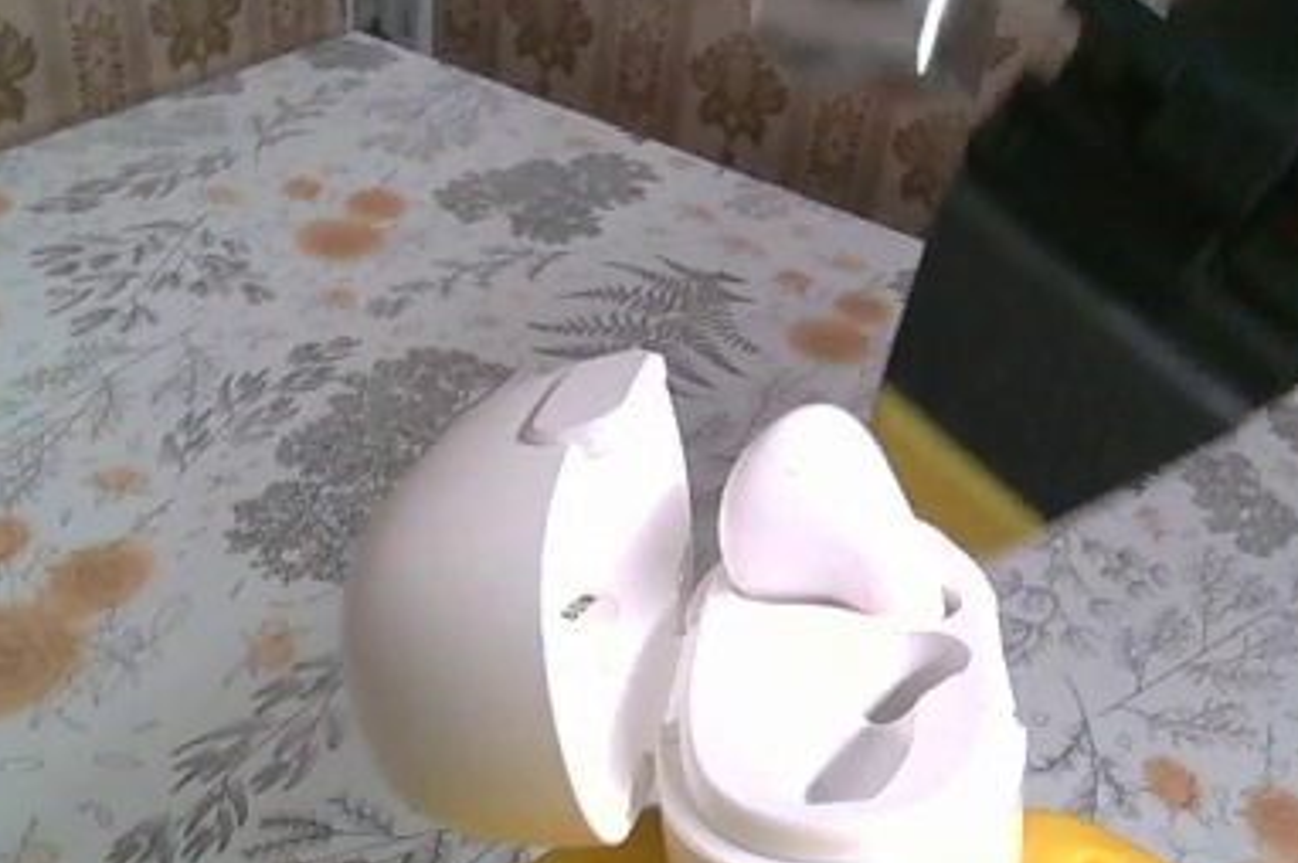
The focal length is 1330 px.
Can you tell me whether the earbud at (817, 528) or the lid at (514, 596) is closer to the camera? the lid
